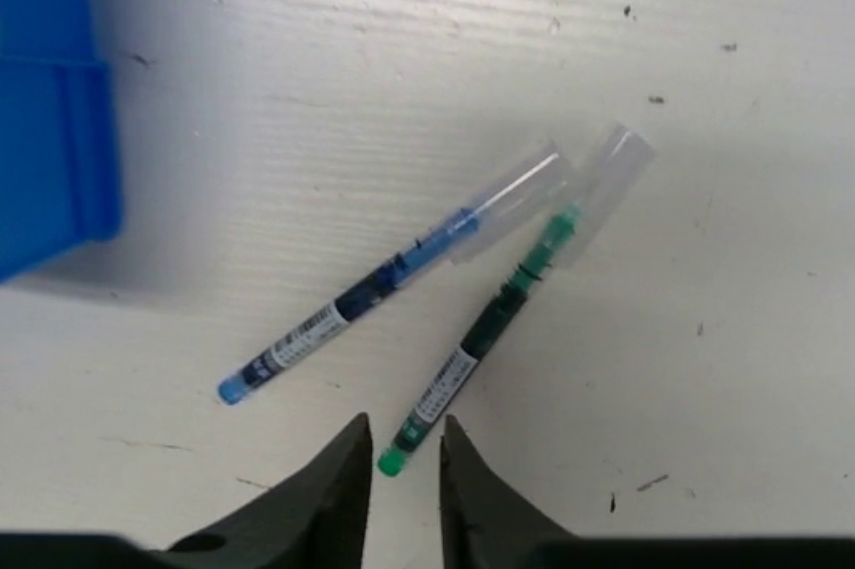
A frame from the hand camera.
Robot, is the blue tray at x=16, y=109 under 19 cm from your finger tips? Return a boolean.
True
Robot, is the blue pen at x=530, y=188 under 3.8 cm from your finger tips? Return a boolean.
False
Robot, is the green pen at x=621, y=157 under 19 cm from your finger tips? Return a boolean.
True
